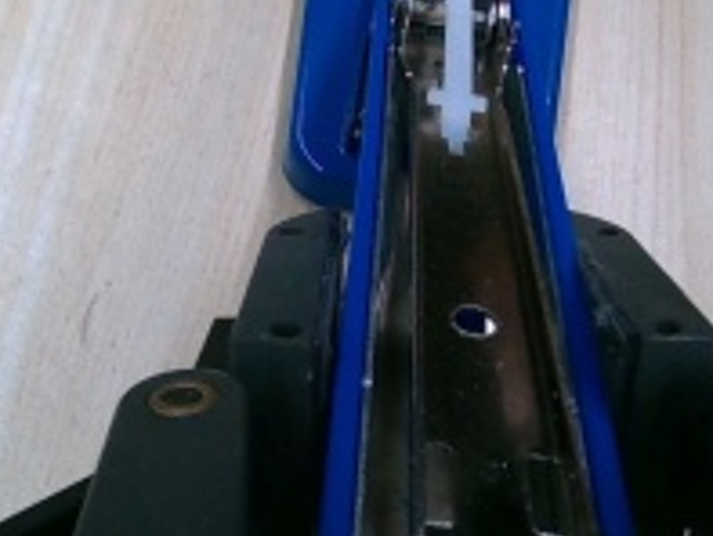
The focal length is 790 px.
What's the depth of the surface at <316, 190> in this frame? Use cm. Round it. It's roughly 14 cm from the lens.
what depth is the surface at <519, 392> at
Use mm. It's roughly 75 mm from the lens.
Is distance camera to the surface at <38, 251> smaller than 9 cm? no
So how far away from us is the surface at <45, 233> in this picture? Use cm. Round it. I'd estimate 14 cm.
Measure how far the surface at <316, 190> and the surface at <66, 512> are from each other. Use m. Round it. About 0.08 m, straight-line.
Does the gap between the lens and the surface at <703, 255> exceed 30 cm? no
